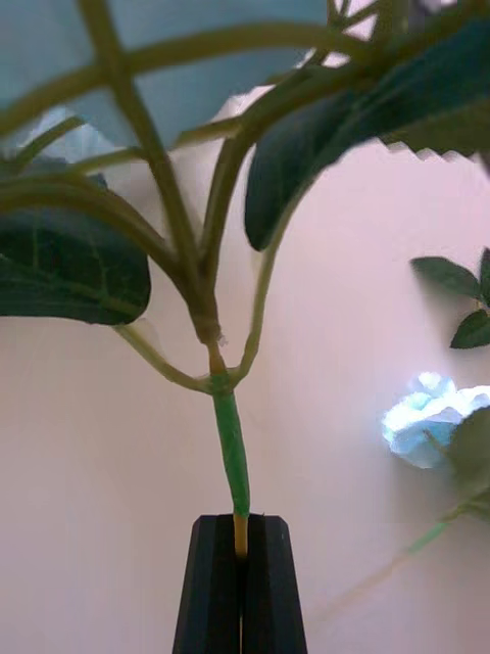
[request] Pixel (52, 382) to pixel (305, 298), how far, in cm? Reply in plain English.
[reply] They're about 21.2 cm apart.
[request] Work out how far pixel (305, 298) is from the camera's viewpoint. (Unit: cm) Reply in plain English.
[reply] Close to 34.6 cm.
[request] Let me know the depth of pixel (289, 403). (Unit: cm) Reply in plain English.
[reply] The camera is 33.6 cm from pixel (289, 403).
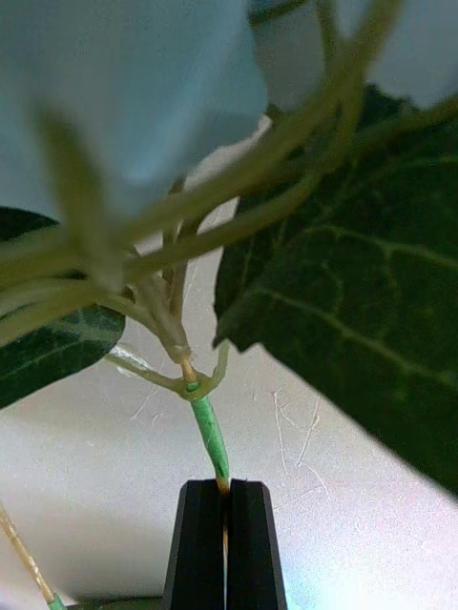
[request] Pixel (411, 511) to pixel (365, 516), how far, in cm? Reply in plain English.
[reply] They're about 1.5 cm apart.
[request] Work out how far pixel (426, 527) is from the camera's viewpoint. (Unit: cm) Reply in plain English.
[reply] Close to 12.1 cm.
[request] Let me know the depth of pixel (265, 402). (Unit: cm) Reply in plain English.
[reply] The camera is 10.3 cm from pixel (265, 402).
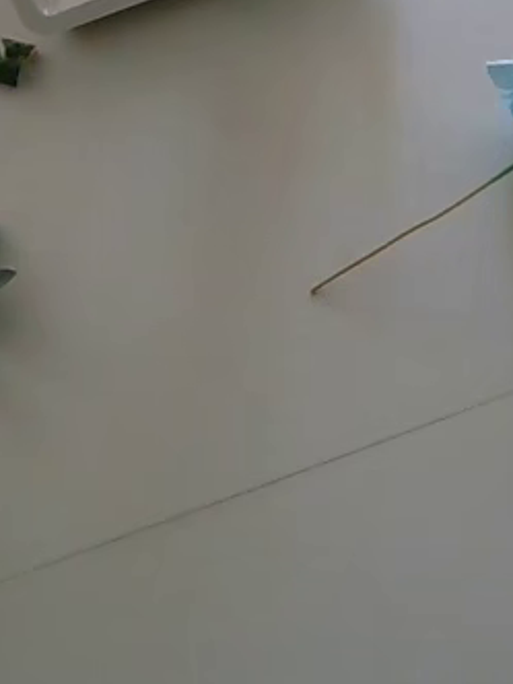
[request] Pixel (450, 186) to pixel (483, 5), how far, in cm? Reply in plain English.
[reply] They're about 20.2 cm apart.
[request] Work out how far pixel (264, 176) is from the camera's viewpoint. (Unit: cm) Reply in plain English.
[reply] Close to 61.4 cm.
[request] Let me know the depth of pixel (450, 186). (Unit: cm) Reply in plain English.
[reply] The camera is 57.4 cm from pixel (450, 186).
